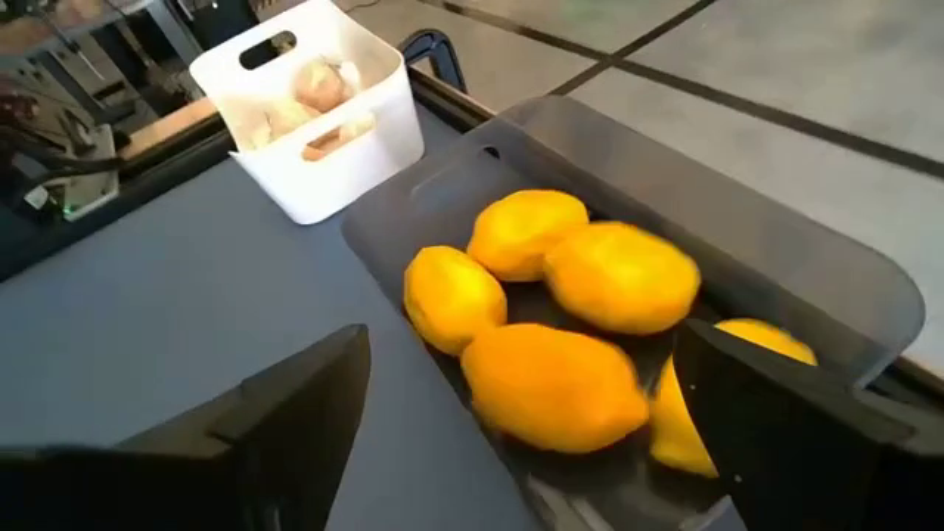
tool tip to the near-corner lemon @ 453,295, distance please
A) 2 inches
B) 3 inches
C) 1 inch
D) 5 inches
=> D
